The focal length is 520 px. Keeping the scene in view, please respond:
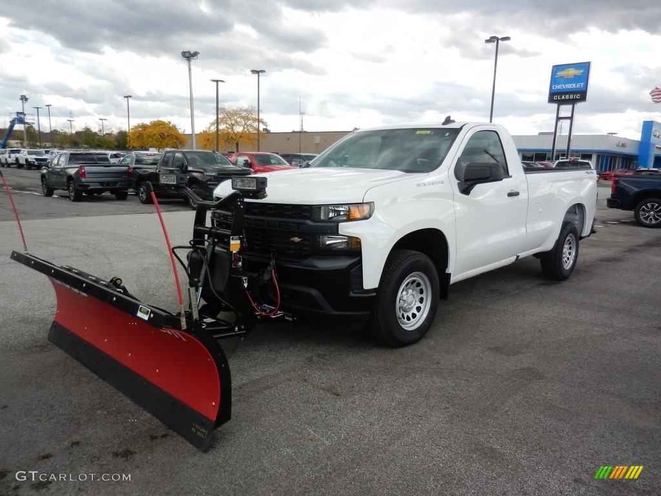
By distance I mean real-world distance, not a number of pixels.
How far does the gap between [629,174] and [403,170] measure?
13109mm

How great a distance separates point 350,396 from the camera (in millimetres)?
3744

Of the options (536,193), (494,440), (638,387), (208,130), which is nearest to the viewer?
(494,440)

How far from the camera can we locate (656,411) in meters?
3.61

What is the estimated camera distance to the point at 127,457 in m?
2.99

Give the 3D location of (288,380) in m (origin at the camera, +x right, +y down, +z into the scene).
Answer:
(-0.32, 1.01, 3.99)

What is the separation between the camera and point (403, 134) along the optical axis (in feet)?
18.3

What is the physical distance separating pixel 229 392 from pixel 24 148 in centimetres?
5522

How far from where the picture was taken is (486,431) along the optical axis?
3.28m

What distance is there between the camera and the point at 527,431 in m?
3.29

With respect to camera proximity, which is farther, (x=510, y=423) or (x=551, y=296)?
(x=551, y=296)

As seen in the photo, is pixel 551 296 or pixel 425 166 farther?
pixel 551 296

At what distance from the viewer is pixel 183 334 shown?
2.91 metres

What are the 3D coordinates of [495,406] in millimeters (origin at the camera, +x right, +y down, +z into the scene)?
(1139, 1094, 3611)

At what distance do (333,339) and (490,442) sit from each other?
1985 millimetres

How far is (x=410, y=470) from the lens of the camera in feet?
9.45

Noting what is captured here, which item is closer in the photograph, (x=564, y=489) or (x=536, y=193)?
(x=564, y=489)

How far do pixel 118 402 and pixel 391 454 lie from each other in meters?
1.91

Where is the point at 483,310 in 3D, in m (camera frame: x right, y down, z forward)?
(1.73, 0.71, 5.90)

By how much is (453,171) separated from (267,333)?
2.34 m

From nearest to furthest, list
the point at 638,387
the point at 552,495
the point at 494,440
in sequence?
the point at 552,495
the point at 494,440
the point at 638,387

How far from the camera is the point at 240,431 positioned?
3.26 metres

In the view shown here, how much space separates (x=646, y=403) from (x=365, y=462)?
2183mm
